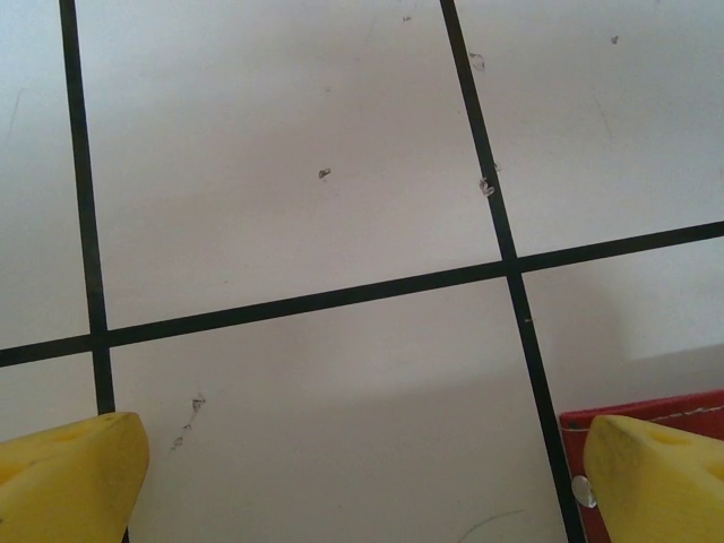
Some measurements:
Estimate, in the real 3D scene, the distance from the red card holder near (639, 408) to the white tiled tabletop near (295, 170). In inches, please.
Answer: 3.8
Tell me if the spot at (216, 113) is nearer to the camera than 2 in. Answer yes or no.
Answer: no
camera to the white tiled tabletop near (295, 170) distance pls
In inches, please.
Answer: 4.4
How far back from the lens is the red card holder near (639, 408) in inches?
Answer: 3.9
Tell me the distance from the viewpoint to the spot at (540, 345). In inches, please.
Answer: 4.3
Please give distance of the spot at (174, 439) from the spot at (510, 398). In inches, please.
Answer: 3.1
